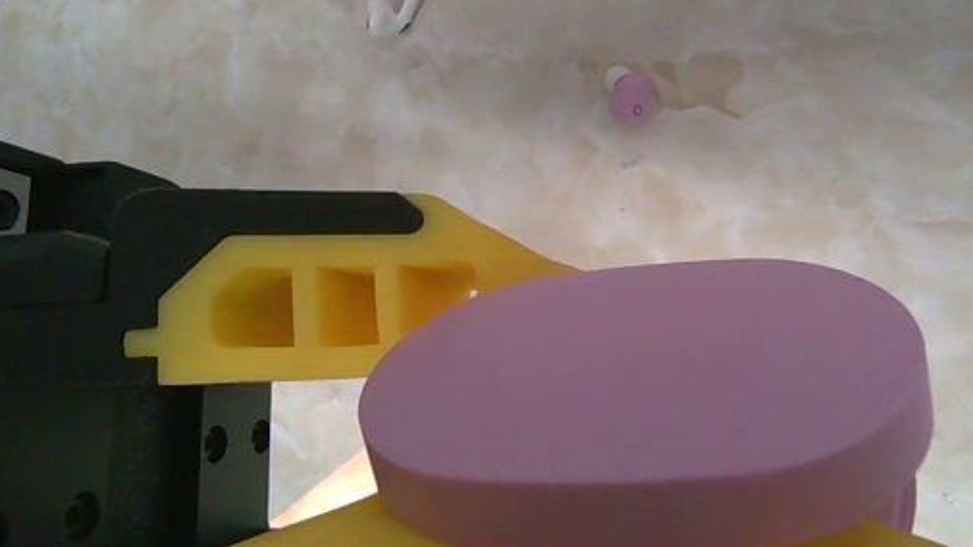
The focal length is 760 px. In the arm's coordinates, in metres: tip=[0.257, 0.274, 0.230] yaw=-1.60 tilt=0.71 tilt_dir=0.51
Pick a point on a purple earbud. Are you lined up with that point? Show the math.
Purple earbud: at (632, 101)
Going straight down, the gripper lands at: (810, 378)
Gap right in the image ≈ -0.066 m
Gap up in the image ≈ 0.115 m
Image right, in the arm's axes = (cos(yaw), sin(yaw)) = (cos(-1.60), sin(-1.60)) = (-0.029, -1.000)
Image up, in the arm's axes = (-sin(yaw), cos(yaw)) = (1.000, -0.029)
Move = gap right × image right + gap up × image up = -0.066 × (-0.029, -1.000) + 0.115 × (1.000, -0.029) = (0.117, 0.063) m
New position = tip + move = (0.257, 0.274) + (0.117, 0.063) = (0.374, 0.337) m
Distance to move = √(0.117² + 0.063²) = 0.133 m
Lined up (within 0.02 m)? 0.133 ≥ 0.02, so no
